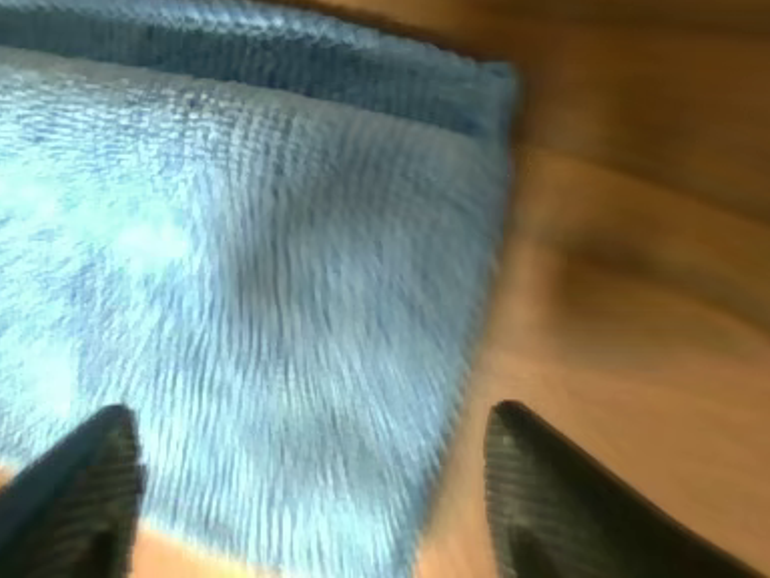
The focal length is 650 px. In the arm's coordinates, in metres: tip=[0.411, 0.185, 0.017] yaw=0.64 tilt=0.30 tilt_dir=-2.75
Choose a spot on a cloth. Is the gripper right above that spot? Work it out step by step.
Cloth: pixel (55, 199)
Spot straight below the gripper: (348, 354)
Gap right in the image ≈ -0.060 m
Gap up in the image ≈ 0.023 m
Image right, in the arm's axes = (cos(yaw), sin(yaw)) = (cos(0.64), sin(0.64)) = (0.802, 0.597)
Image up, in the arm's axes = (-sin(yaw), cos(yaw)) = (-0.597, 0.802)
Move = gap right × image right + gap up × image up = -0.060 × (0.802, 0.597) + 0.023 × (-0.597, 0.802) = (-0.062, -0.017) m
New position = tip + move = (0.411, 0.185) + (-0.062, -0.017) = (0.349, 0.168) m
Distance to move = √((-0.062)² + (-0.017)²) = 0.064 m
Lined up (within 0.02 m)? 0.064 ≥ 0.02, so no
